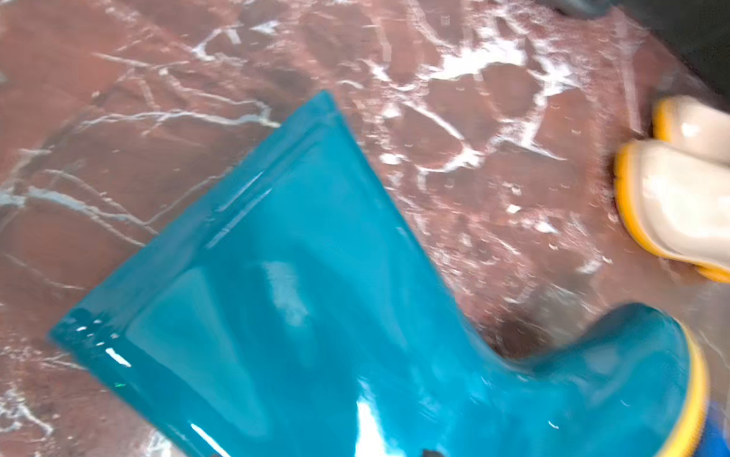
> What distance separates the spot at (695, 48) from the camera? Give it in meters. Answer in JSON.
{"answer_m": 0.502}
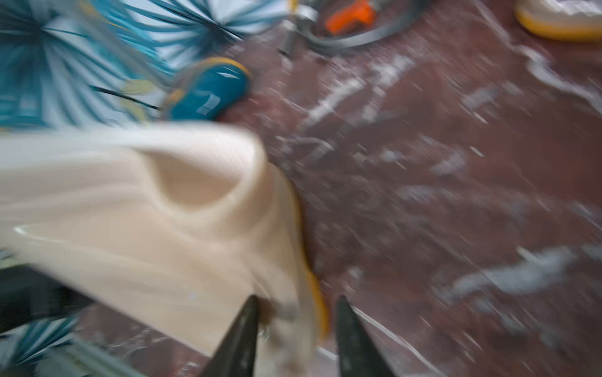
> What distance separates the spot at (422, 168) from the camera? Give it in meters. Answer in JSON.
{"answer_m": 0.247}
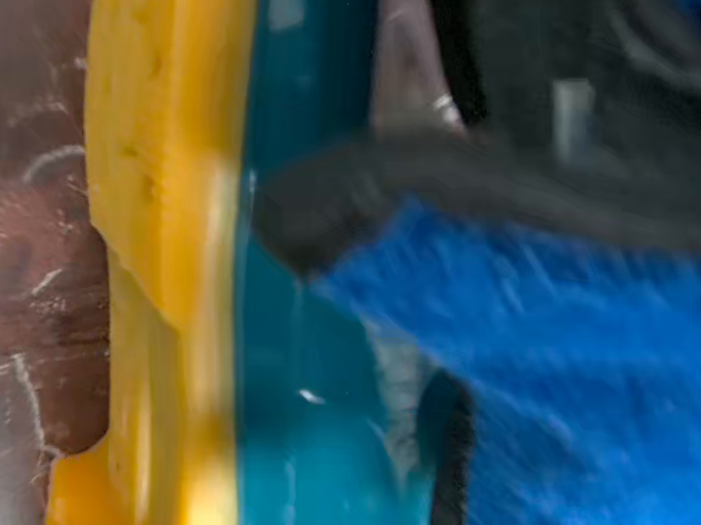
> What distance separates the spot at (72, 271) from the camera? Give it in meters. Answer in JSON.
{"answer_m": 0.167}
